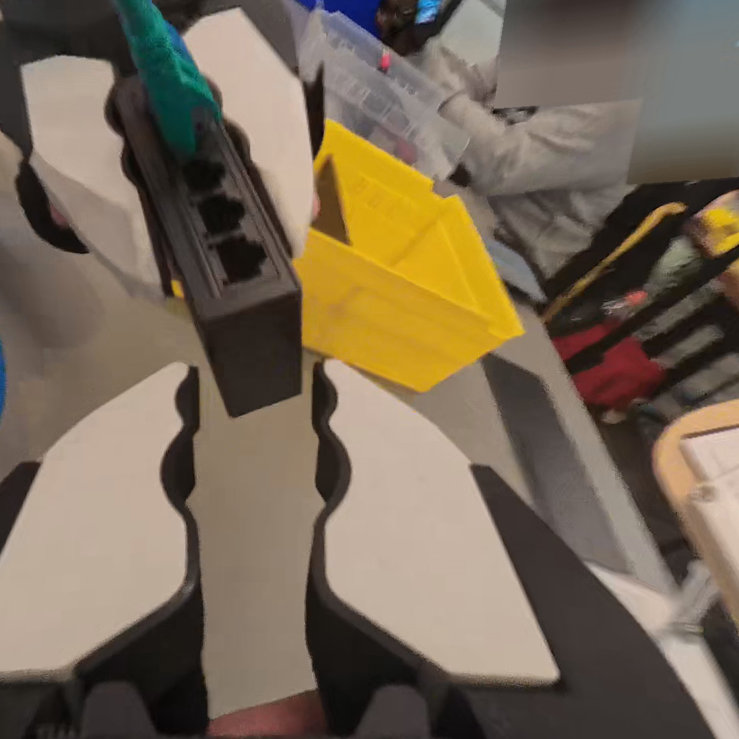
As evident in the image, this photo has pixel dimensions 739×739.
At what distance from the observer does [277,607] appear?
285 mm

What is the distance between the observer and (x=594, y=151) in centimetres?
115.8

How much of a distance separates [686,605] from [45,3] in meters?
0.54

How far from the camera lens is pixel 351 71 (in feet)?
2.77

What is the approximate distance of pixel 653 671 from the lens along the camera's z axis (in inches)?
2.69

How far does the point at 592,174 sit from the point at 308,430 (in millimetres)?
1013

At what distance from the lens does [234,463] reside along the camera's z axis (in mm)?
329

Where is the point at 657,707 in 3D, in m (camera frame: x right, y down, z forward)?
(0.030, 0.037, 0.065)

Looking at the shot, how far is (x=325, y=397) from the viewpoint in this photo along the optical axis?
0.376 feet

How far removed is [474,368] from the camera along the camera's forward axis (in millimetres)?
627

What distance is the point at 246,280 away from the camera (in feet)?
0.39

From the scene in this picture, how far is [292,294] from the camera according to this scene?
116mm

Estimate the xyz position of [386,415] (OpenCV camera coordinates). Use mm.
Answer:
(2, 9, 108)

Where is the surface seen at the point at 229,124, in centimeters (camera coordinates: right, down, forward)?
(-4.0, -6.6, 14.6)
